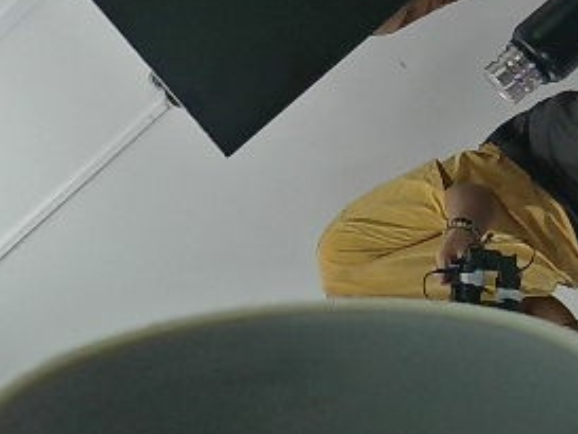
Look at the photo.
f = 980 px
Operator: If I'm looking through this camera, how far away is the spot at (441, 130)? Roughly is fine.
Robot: about 276 cm
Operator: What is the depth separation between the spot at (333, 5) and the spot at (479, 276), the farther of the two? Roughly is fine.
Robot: about 108 cm
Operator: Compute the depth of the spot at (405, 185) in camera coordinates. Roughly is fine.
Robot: about 211 cm
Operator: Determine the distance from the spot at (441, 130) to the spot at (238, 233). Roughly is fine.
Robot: about 64 cm
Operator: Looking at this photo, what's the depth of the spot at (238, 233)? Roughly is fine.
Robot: about 274 cm
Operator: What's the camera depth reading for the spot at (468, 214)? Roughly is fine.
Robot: about 200 cm
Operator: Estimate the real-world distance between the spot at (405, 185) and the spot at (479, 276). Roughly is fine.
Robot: about 41 cm
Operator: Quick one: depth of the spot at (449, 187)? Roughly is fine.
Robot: about 206 cm
